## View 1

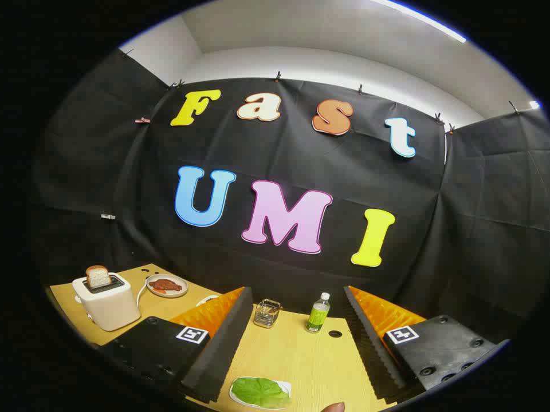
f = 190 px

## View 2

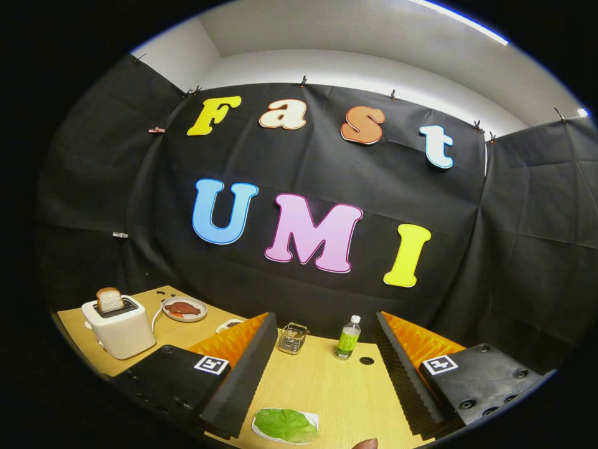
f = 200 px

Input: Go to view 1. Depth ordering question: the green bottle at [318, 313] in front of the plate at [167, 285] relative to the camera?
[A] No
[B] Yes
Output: [B]
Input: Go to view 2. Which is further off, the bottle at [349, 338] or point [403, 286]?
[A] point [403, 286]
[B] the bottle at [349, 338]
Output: [A]
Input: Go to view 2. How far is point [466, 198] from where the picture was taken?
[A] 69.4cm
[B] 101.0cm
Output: [A]
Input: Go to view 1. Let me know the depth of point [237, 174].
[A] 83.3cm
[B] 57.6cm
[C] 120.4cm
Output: [A]
